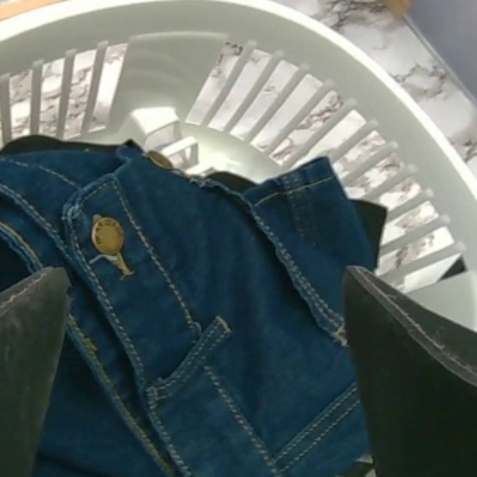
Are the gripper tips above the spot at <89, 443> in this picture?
Yes
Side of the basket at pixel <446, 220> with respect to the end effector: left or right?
Right
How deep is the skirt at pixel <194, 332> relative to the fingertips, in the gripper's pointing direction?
4.7 centimetres
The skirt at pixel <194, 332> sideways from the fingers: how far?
0.8 centimetres to the left
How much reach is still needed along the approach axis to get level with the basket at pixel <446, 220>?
16.9 centimetres
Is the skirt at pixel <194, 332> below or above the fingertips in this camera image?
Below
